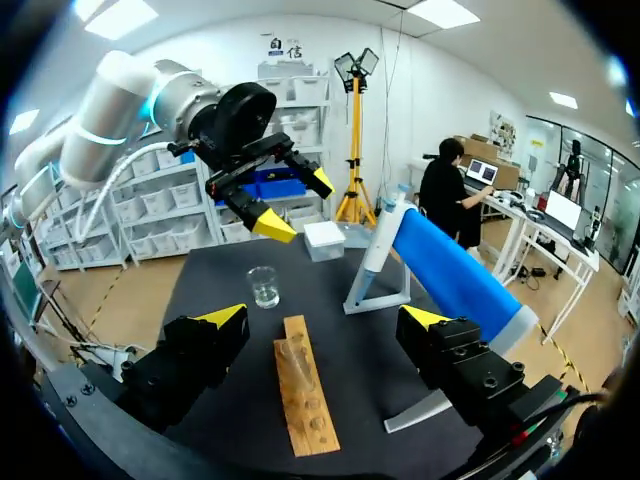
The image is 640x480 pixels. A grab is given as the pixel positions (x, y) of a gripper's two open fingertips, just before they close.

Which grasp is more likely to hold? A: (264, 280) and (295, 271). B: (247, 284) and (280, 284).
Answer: B

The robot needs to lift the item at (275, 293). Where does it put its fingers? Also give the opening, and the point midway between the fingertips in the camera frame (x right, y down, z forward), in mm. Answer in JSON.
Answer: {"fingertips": [[246, 289], [282, 280]], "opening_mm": 88, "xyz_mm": [-139, 121, 466]}

